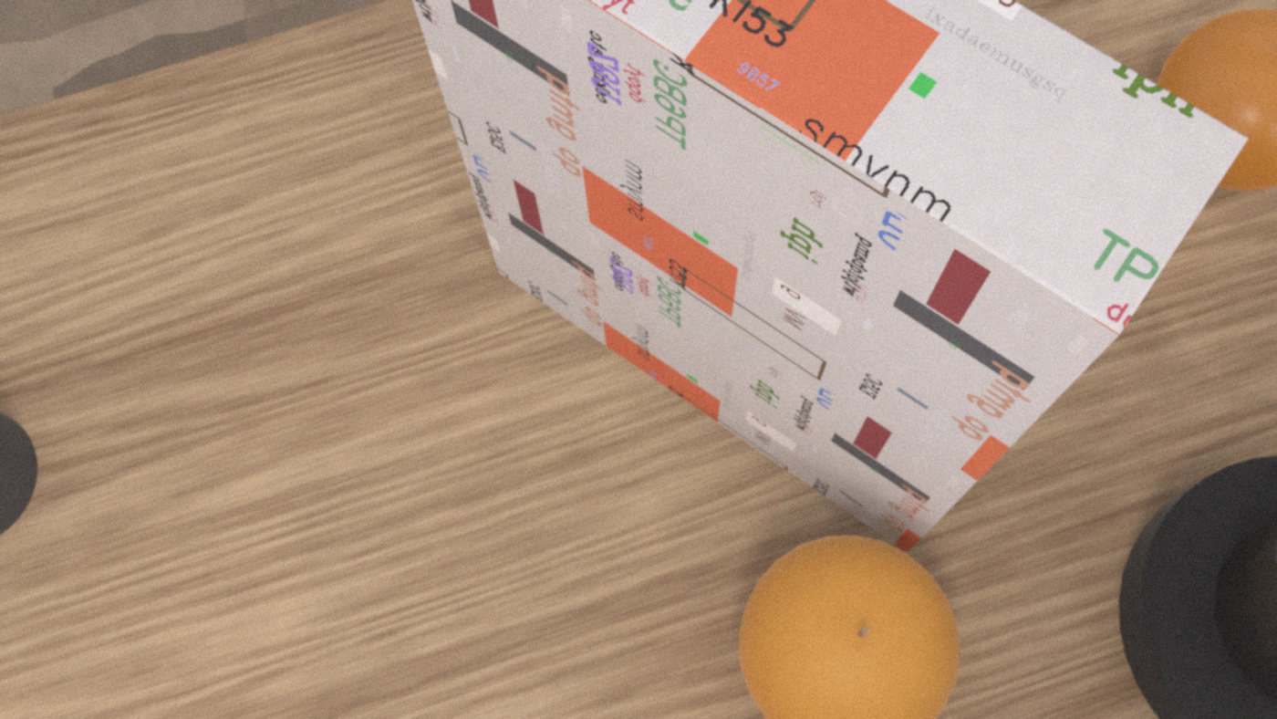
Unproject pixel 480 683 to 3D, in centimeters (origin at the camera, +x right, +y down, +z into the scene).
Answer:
(-6.2, 12.7, 55.2)

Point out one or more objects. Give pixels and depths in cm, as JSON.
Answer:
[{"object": "box", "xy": [828, 213], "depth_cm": 34.0}]

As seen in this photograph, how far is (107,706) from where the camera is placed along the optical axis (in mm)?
552

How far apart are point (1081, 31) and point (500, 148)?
0.310 meters

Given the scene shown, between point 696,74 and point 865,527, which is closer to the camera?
point 696,74

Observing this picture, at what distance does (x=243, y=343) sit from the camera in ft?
1.955

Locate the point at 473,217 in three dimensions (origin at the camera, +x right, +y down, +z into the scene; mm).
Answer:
(-72, -62, 611)

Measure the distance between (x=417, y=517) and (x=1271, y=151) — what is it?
371 mm

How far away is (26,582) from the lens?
0.567 m

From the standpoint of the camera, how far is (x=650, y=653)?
554mm

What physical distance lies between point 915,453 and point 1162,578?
0.453 feet

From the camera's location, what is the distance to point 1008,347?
0.340 meters

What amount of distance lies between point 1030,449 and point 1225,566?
0.290 feet

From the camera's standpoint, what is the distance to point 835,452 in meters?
0.508

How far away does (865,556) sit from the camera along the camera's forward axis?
1.639 ft

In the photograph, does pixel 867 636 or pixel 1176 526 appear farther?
pixel 1176 526

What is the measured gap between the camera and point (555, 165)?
438 millimetres

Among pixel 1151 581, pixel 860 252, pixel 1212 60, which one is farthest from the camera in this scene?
pixel 1212 60
